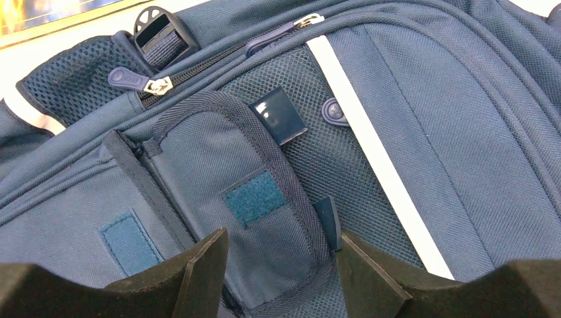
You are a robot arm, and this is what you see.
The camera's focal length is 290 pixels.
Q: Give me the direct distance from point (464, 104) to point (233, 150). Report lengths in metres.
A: Around 0.117 metres, point to point.
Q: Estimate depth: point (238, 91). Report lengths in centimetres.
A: The depth is 15.4 centimetres.
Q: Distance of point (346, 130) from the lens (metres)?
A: Roughly 0.146 metres.
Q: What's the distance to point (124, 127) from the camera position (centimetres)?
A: I'd estimate 17.3 centimetres.
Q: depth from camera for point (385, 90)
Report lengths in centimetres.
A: 13.7 centimetres.
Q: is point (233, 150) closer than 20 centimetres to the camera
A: yep
